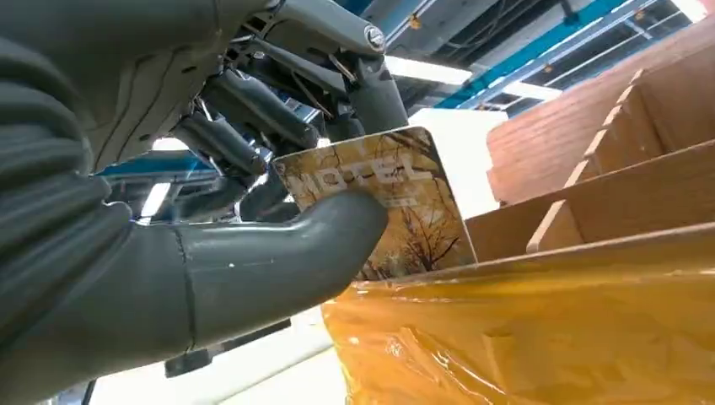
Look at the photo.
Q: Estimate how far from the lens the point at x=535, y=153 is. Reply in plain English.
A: 22.7 cm from the camera.
